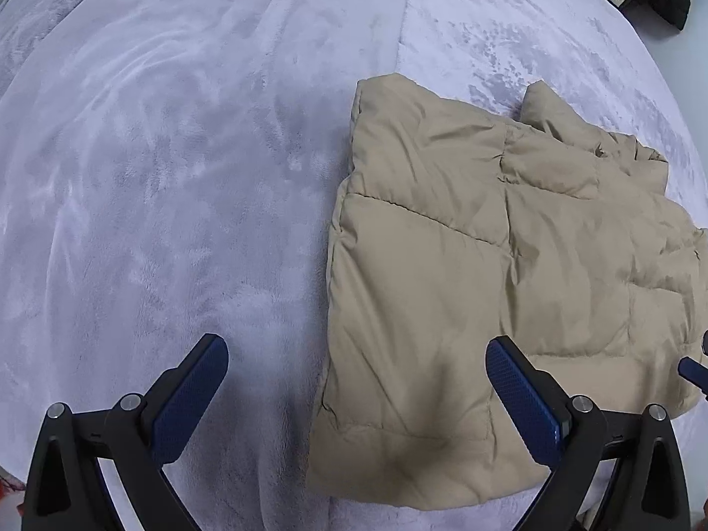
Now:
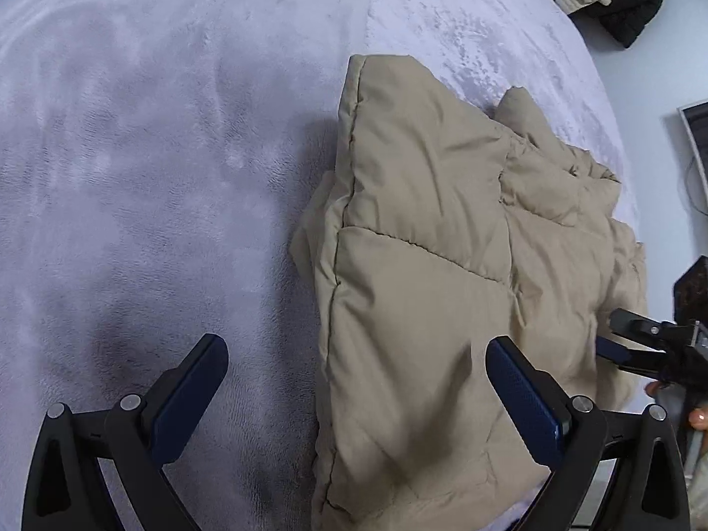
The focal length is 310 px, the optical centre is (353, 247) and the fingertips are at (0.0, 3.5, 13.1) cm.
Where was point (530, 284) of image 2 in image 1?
[527, 246]
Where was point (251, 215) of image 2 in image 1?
[306, 201]
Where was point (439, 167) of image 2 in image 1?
[418, 150]
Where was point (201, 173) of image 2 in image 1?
[268, 173]
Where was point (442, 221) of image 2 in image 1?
[416, 187]
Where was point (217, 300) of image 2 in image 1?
[277, 257]
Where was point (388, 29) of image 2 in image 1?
[418, 53]
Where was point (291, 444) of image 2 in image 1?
[316, 368]
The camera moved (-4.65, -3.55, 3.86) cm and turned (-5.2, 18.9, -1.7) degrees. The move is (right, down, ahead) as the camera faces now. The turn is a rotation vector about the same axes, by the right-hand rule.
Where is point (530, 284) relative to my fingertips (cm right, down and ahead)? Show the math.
Same point in image 1: (527, 246)
Lens distortion: large, but it has little effect on this depth
With the camera's turn undone = (527, 246) rotated by (5.2, -18.9, 1.7) degrees = (411, 222)
Parallax in x = 411 - 530 = -119 px
Pixels from centre = 411 - 353 = 58 px
Depth = (focal length * move right - pixels from centre * move ahead) / parallax = (310 * (-4.65) - 58 * 3.86) / (-119) = (-1441.5 - 223.88) / (-119) = -1665.38 / (-119) = 14.0 cm
Right of the camera ≈ 9.1 cm
Down from the camera ≈ 1.9 cm
Offset = (right, down, depth) - fingertips = (9.1, 1.9, 14.0) - (0.0, 3.5, 13.1) = (9.1, -1.6, 0.9) cm
If I closed now, would that point be between the fingertips? no
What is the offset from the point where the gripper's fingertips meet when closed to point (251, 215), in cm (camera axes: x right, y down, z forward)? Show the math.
Same point in image 1: (306, 201)
Lens distortion: small
With the camera's turn undone = (306, 201) rotated by (5.2, -18.9, 1.7) degrees = (191, 161)
Parallax in x = 191 - 251 = -60 px
Pixels from centre = 191 - 353 = -162 px
Depth = (focal length * move right - pixels from centre * move ahead) / parallax = (310 * (-4.65) - (-162) * 3.86) / (-60) = (-1441.5 - (-625.32)) / (-60) = -816.18 / (-60) = 13.6 cm
Right of the camera ≈ -4.7 cm
Down from the camera ≈ -1.4 cm
Offset = (right, down, depth) - fingertips = (-4.7, -1.4, 13.6) - (0.0, 3.5, 13.1) = (-4.7, -4.9, 0.5) cm
If I closed now, would that point be between the fingertips? no
